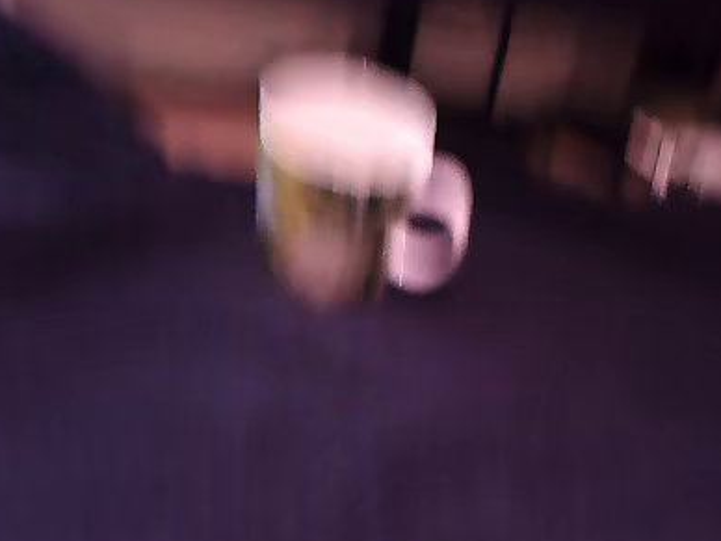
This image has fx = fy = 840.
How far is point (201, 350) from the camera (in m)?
0.342
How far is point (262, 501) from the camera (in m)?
0.287
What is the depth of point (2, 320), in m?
0.325
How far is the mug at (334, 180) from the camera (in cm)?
39.6
